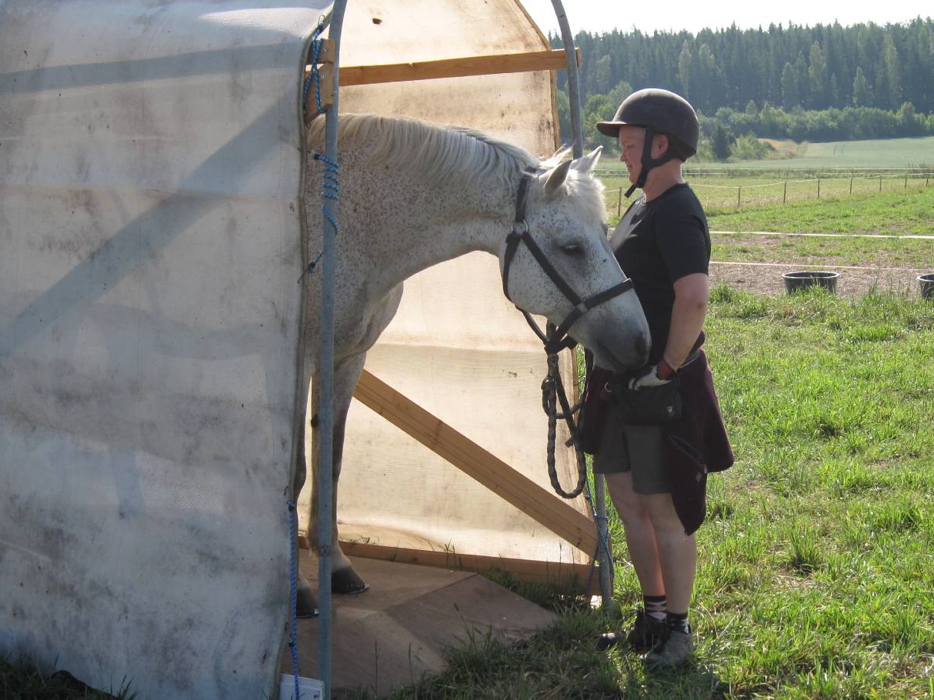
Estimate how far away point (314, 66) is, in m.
2.801
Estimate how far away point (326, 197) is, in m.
2.928
